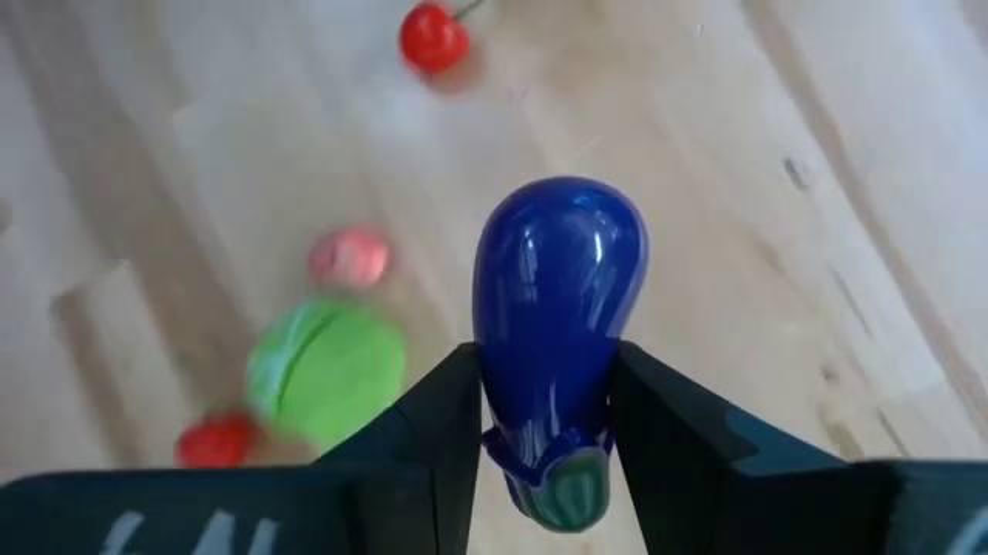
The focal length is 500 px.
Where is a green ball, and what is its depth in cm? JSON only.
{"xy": [328, 356], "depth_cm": 15.9}
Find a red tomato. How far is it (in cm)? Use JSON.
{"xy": [213, 446], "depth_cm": 18.6}
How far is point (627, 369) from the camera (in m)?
0.091
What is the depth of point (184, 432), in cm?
18.9
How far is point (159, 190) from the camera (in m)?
0.211
